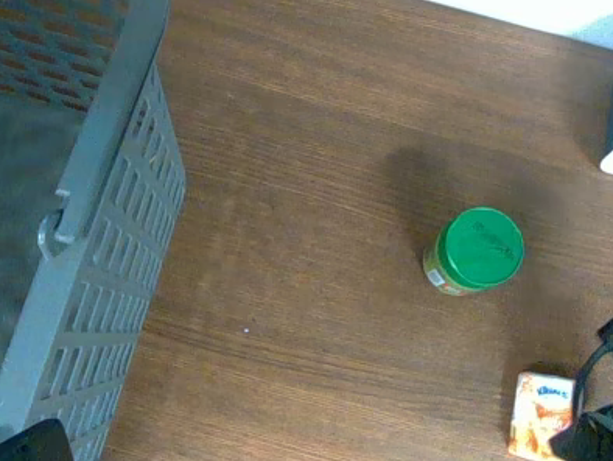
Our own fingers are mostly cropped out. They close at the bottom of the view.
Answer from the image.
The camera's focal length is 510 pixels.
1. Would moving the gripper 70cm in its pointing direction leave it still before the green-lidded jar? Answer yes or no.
No.
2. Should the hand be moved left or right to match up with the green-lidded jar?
Right.
